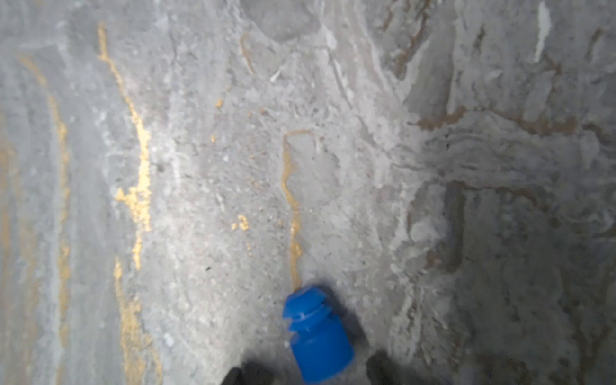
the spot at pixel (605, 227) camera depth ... 9.3 centimeters
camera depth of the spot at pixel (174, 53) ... 9.2 centimeters
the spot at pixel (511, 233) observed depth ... 9.3 centimeters
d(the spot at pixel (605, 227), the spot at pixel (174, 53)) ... 13.3 centimeters
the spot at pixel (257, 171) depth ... 9.3 centimeters
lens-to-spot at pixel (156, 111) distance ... 9.2 centimeters
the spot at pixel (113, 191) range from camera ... 9.3 centimeters
